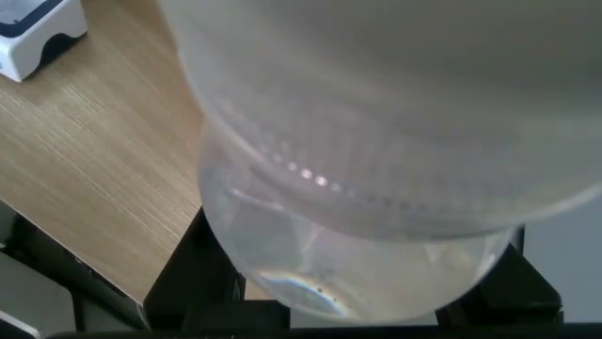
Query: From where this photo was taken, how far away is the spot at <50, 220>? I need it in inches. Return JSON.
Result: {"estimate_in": 12.6}
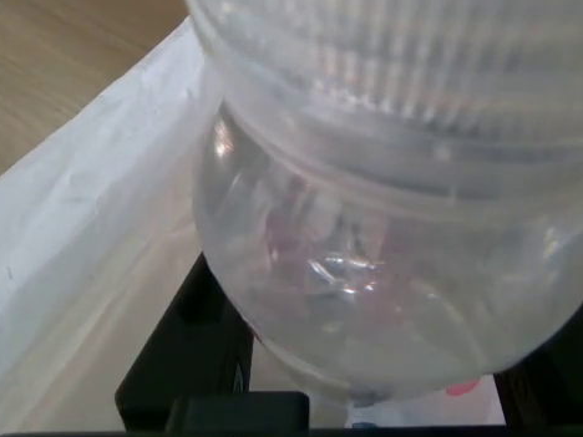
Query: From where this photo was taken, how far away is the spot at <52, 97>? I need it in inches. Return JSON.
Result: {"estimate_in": 11.8}
